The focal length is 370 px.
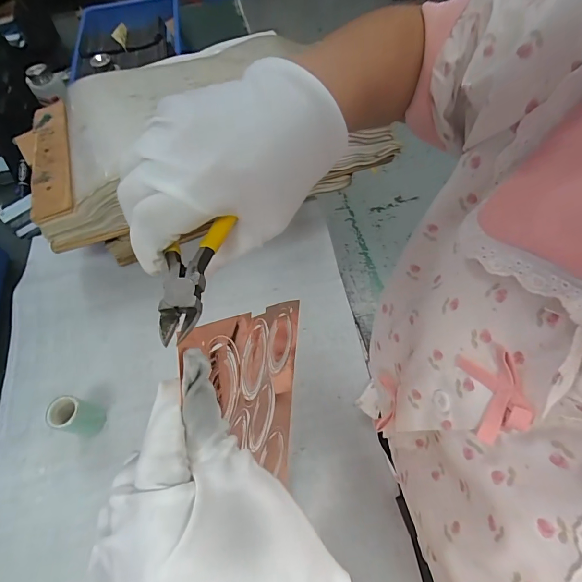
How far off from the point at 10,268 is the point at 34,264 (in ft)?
0.159

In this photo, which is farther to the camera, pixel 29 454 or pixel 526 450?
pixel 29 454

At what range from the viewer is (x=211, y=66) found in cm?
61.8

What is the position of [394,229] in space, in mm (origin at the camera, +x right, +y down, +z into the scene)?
(437, -257, 1537)

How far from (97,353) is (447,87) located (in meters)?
0.520

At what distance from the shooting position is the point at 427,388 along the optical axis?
0.238 metres

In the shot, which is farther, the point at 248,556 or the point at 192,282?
the point at 192,282

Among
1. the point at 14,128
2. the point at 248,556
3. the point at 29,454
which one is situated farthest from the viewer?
the point at 14,128

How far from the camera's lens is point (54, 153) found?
544 mm

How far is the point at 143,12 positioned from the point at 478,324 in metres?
1.117

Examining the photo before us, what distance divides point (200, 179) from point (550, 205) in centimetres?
17.7

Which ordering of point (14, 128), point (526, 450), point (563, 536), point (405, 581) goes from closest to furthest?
point (563, 536) → point (526, 450) → point (405, 581) → point (14, 128)

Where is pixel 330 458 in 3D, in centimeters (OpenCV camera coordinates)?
(4.8, 20.2, 44.1)

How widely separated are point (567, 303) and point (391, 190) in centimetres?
151.3

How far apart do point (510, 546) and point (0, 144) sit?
3.047ft

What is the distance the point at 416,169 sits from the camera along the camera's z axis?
1.555 metres

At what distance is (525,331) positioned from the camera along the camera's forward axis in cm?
19.7

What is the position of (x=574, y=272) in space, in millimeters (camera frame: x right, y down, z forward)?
(134, -9, 172)

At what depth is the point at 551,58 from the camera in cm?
18.6

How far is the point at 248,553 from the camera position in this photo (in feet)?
0.422

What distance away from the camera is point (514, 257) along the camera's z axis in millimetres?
196

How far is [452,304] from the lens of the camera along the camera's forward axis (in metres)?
0.229

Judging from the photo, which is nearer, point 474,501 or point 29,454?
point 474,501
